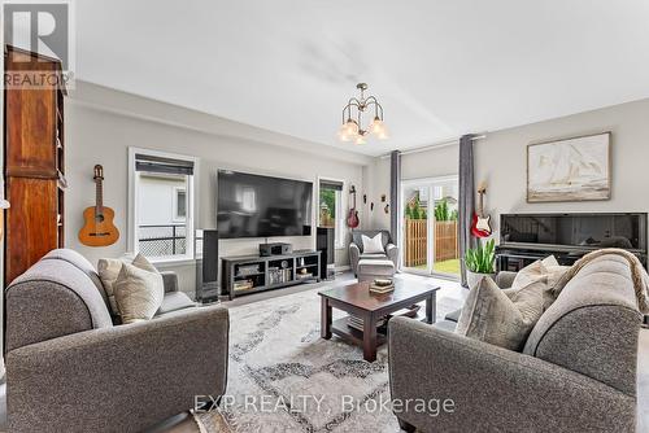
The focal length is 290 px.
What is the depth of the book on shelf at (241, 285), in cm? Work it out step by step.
Edges: (233, 286), (253, 283)
Actual size ≈ 27.3 cm
Size in pixels = √((253 - 233)² + (286 - 283)²) = 20 px
Depth = focal length · actual size / size in pixels = 290 · 27.3 / 20 = 395.9 cm
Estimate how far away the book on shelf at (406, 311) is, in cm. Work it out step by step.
Edges: (391, 316), (420, 305)
Actual size ≈ 29.9 cm
Size in pixels = √((420 - 391)² + (316 - 305)²) = 31 px
Depth = focal length · actual size / size in pixels = 290 · 29.9 / 31 = 279.7 cm
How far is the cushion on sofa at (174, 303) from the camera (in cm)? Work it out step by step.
Edges: (156, 313), (195, 304)
Actual size ≈ 30.1 cm
Size in pixels = √((195 - 156)² + (313 - 304)²) = 40 px
Depth = focal length · actual size / size in pixels = 290 · 30.1 / 40 = 218.2 cm
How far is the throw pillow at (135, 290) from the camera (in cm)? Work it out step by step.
Edges: (130, 263), (130, 323)
Actual size ≈ 35.7 cm
Size in pixels = 323 - 263 = 60 px
Depth = focal length · actual size / size in pixels = 290 · 35.7 / 60 = 172.6 cm
